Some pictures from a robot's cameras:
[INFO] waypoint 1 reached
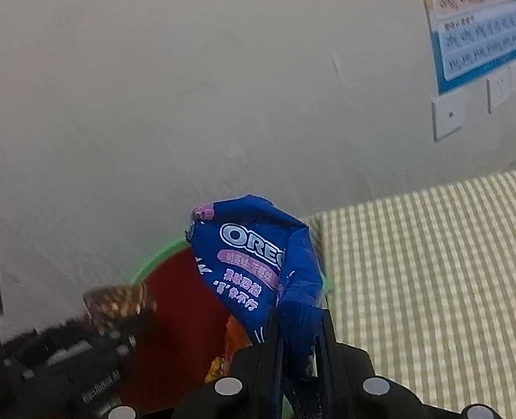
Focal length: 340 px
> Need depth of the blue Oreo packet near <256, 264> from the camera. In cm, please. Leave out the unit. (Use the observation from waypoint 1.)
15.1
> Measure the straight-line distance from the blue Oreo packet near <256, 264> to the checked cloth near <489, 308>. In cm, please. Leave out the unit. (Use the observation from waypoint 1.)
21.1
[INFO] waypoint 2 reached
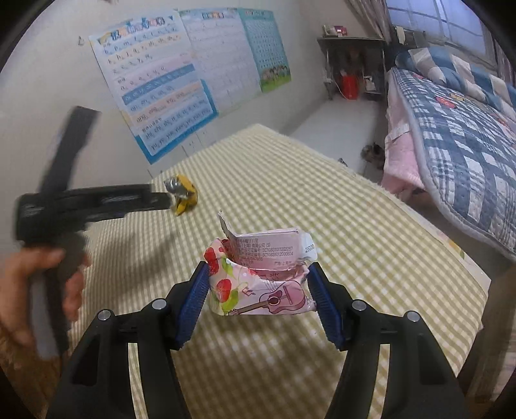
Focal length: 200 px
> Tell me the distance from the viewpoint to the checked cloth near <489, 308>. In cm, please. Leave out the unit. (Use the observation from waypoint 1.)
22.5
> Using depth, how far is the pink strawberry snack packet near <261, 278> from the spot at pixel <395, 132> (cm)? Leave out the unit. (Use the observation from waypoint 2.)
35.7
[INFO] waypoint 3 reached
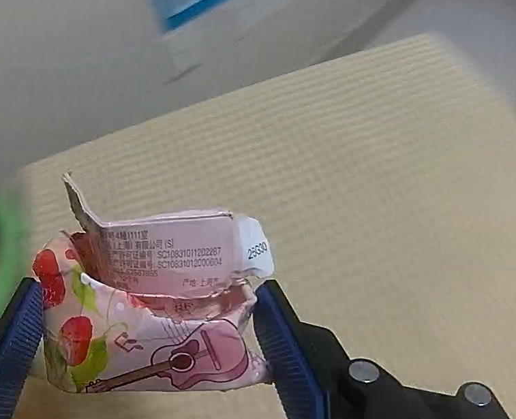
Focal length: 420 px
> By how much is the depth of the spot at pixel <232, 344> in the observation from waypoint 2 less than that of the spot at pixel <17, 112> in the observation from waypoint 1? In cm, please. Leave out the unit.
19.8
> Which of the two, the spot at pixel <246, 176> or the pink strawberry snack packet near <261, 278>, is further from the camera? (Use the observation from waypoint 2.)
spot at pixel <246, 176>
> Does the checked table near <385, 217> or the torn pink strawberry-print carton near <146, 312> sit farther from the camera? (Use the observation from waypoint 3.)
checked table
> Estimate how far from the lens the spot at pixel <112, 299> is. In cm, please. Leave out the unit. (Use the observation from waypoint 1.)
23.0
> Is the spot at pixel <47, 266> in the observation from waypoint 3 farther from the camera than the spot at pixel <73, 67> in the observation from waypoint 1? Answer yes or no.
no
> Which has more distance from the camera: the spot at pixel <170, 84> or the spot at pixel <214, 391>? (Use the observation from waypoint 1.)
spot at pixel <170, 84>
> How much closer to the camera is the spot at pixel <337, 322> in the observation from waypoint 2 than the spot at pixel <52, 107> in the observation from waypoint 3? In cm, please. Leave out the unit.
52.3
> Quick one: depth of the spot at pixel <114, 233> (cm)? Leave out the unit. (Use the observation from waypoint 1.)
49.0
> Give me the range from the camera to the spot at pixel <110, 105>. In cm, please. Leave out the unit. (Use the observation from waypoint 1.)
39.2
